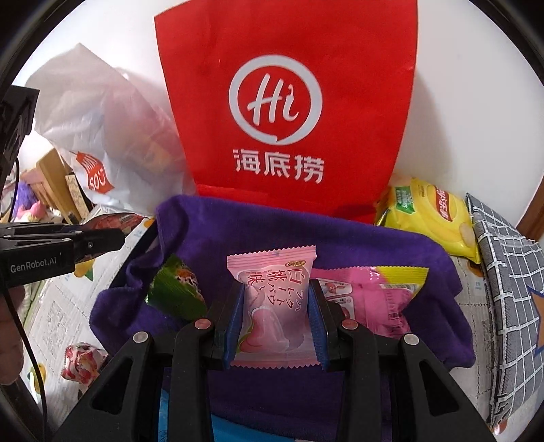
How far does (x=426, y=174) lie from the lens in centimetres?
26.6

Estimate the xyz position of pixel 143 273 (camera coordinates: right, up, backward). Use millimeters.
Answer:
(-152, -48, -202)

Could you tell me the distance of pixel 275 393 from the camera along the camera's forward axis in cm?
13.2

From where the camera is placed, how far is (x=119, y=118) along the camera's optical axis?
17.5 centimetres

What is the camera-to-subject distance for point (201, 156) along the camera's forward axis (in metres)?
0.22

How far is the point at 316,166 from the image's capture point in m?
0.18

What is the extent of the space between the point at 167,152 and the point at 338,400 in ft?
1.11

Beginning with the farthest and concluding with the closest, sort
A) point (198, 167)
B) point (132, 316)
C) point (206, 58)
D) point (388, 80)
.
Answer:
point (198, 167) → point (132, 316) → point (206, 58) → point (388, 80)

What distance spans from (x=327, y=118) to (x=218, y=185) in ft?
0.50

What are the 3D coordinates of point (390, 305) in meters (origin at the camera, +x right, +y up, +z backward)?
(0.078, -0.051, -0.121)

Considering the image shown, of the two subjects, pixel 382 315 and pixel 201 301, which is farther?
pixel 201 301

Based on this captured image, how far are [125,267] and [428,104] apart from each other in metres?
0.44

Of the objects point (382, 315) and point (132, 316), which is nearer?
point (382, 315)

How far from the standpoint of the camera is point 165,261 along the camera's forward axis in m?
0.22

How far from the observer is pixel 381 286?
5.37 inches

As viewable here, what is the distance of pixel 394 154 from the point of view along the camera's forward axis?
0.496 ft

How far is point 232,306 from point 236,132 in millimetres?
162

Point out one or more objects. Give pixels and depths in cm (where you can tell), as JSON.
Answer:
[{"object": "pink-and-yellow packet", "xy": [377, 299], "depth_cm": 12.7}, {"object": "green snack packet", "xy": [177, 292], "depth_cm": 15.3}, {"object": "red paper bag", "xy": [289, 101], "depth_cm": 14.9}, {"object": "yellow chip bag", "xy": [432, 214], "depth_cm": 21.3}, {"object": "pink peach candy packet", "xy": [272, 326], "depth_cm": 9.5}, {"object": "small red-and-white candy", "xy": [79, 360]}]
